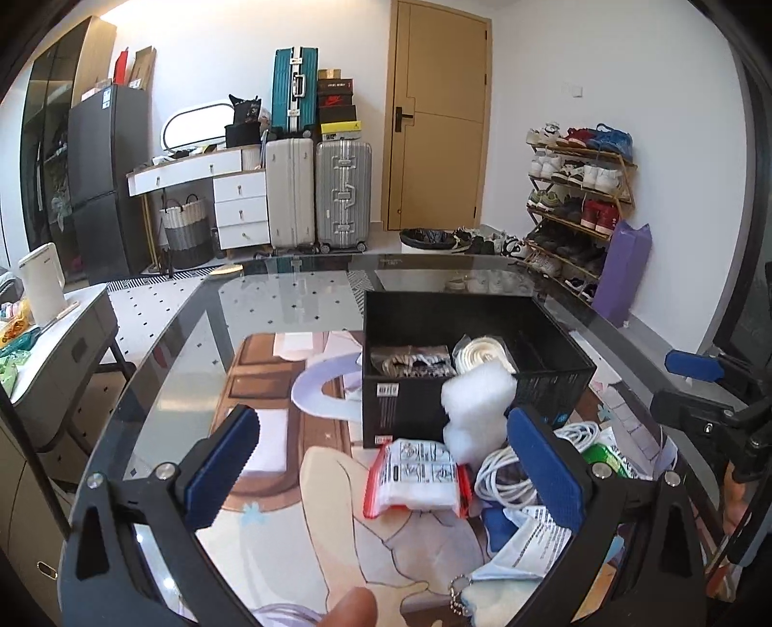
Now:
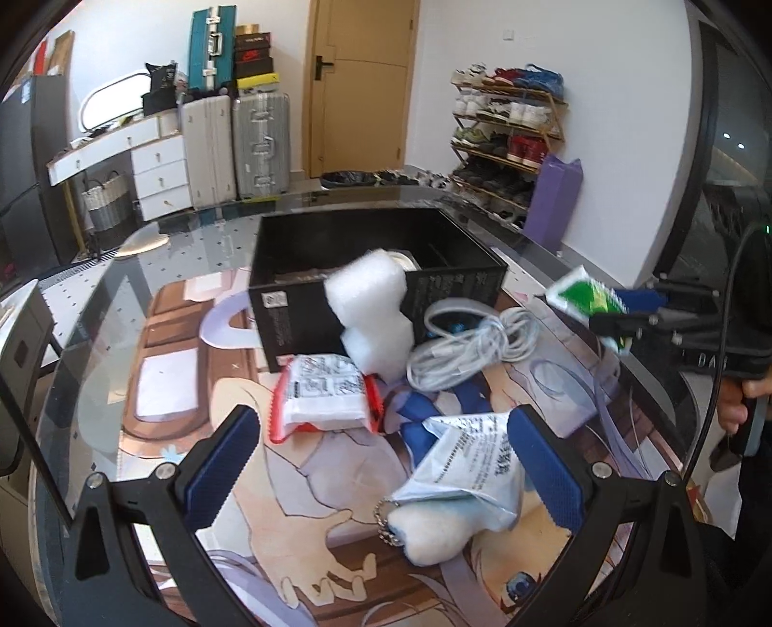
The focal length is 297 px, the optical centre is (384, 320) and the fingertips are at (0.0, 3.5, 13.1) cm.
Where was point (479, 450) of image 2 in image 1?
[551, 538]
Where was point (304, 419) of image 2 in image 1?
[401, 502]
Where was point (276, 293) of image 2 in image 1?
[389, 384]
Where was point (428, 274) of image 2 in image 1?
[528, 377]
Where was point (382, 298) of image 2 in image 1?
[493, 406]
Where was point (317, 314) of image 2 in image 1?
[424, 407]
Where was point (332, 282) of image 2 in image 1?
[450, 386]
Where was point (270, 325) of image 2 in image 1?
[376, 410]
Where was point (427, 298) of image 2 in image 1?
[523, 397]
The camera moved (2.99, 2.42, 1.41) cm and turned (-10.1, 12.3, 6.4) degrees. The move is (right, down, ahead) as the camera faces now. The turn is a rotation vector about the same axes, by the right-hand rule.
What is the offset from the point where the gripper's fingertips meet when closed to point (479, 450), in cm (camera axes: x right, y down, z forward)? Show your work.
Same point in image 1: (551, 538)
Lens distortion: too large to triangulate
Depth by eye ~ 14.4 cm
Right of the camera ~ 5.1 cm
Down from the camera ~ 7.0 cm
From the fingertips = (right, down, depth) - fingertips = (5.1, 7.0, 14.4) - (0.0, 3.5, 13.1) = (5.1, 3.5, 1.3) cm
Would closing now pinch that exact spot? no
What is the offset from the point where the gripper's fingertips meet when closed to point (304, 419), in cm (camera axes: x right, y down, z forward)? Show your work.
Same point in image 1: (401, 502)
Lens distortion: too large to triangulate
Depth by eye ~ 15.2 cm
Right of the camera ~ -4.4 cm
Down from the camera ~ 5.4 cm
From the fingertips = (right, down, depth) - fingertips = (-4.4, 5.4, 15.2) - (0.0, 3.5, 13.1) = (-4.4, 1.9, 2.1) cm
Would closing now pinch that exact spot? no
